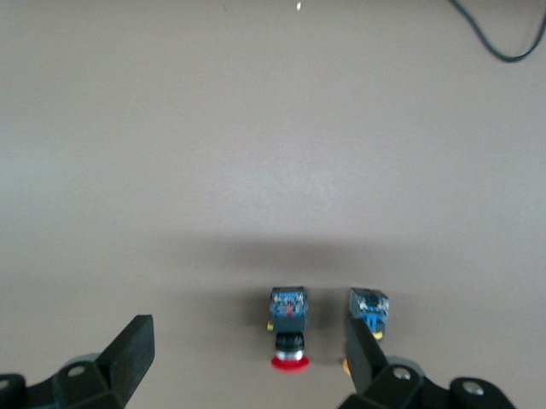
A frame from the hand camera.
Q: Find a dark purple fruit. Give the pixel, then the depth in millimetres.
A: I can't tell, because I don't see any dark purple fruit.
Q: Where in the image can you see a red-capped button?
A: (289,328)
